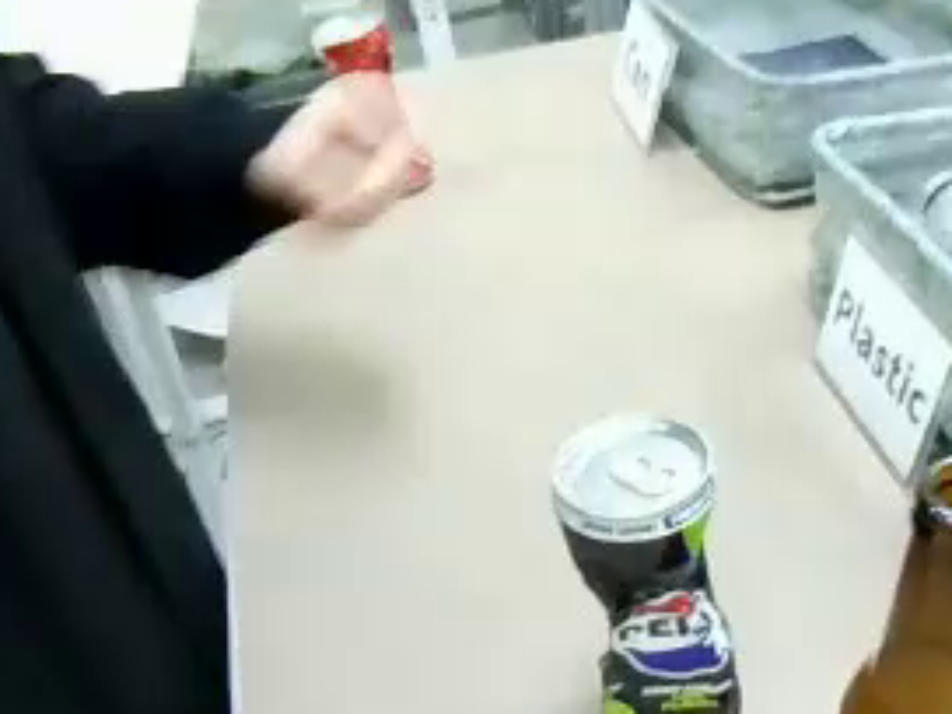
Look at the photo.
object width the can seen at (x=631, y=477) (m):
0.051
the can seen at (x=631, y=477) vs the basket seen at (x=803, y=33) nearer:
can
